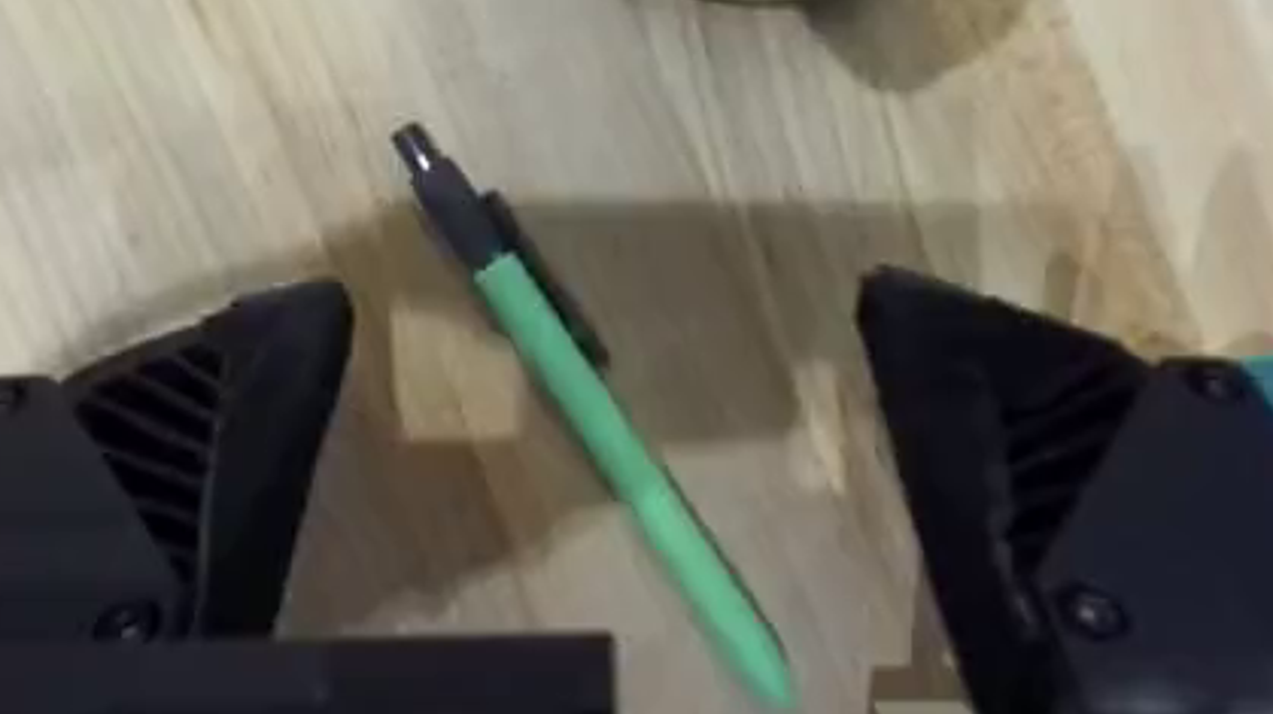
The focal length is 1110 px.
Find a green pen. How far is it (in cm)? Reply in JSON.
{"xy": [466, 220], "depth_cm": 22.7}
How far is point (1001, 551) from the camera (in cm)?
12.5
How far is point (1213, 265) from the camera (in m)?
0.25
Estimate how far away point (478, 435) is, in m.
0.23
